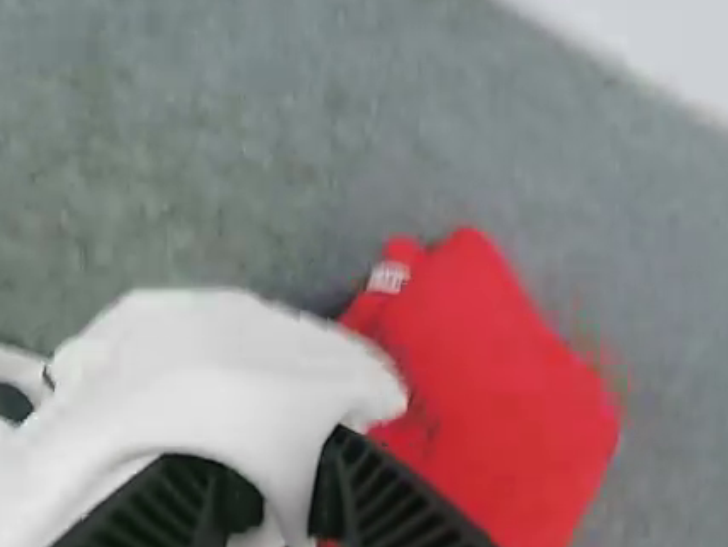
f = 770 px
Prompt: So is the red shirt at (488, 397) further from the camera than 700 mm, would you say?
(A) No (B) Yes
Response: (A) No

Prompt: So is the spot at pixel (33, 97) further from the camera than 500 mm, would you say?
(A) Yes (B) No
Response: (B) No

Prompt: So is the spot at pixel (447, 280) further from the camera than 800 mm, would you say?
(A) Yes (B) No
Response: (B) No

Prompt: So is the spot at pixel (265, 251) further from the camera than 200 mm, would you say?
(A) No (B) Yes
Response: (B) Yes

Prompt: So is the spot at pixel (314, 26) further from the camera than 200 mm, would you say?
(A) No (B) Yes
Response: (B) Yes

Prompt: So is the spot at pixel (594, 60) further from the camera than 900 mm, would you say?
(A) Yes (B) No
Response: (B) No

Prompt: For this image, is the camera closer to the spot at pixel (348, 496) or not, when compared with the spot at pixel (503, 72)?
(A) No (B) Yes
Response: (B) Yes

